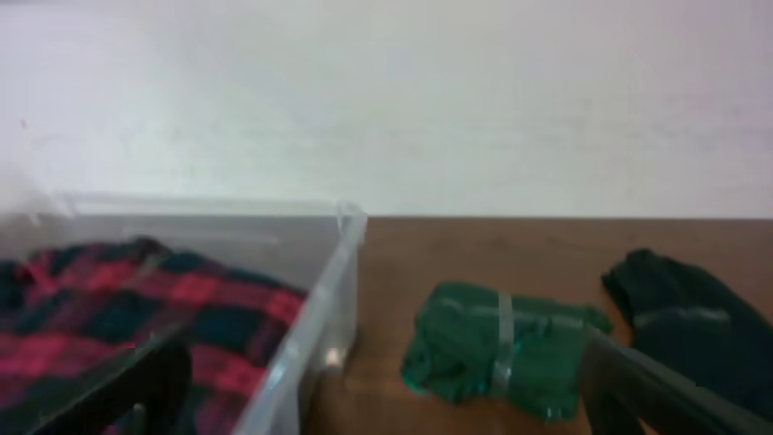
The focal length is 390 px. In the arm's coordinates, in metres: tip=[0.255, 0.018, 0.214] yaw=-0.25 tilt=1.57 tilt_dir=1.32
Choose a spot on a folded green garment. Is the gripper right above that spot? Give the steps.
Folded green garment: at (507, 344)
Going straight down, the gripper lands: below the picture
Error right in the picture ≈ 0.086 m
Error up in the picture ≈ 0.180 m
Picture right, in the arm's axes = (cos(yaw), sin(yaw)) = (cos(-0.25), sin(-0.25)) = (0.969, -0.247)
Picture up, in the arm's axes = (-sin(yaw), cos(yaw)) = (0.247, 0.969)
Move = error right × picture right + error up × picture up = 0.086 × (0.969, -0.247) + 0.180 × (0.247, 0.969) = (0.128, 0.153) m
Goal = tip + move = (0.255, 0.018) + (0.128, 0.153) = (0.383, 0.171) m
Length of the move = √(0.128² + 0.153²) = 0.199 m
Lined up (within 0.02 m)? 0.199 ≥ 0.02, so no
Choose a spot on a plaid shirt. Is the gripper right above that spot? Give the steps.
Plaid shirt: at (109, 301)
Going straight down, the gripper lands: below the picture
Error right in the picture ≈ -0.230 m
Error up in the picture ≈ 0.179 m
Picture right, in the arm's axes = (cos(yaw), sin(yaw)) = (cos(-0.25), sin(-0.25)) = (0.969, -0.247)
Picture up, in the arm's axes = (-sin(yaw), cos(yaw)) = (0.247, 0.969)
Move = error right × picture right + error up × picture up = -0.230 × (0.969, -0.247) + 0.179 × (0.247, 0.969) = (-0.179, 0.230) m
Goal = tip + move = (0.255, 0.018) + (-0.179, 0.230) = (0.076, 0.248) m
Length of the move = √((-0.179)² + 0.230²) = 0.291 m
Lined up (within 0.02 m)? 0.291 ≥ 0.02, so no
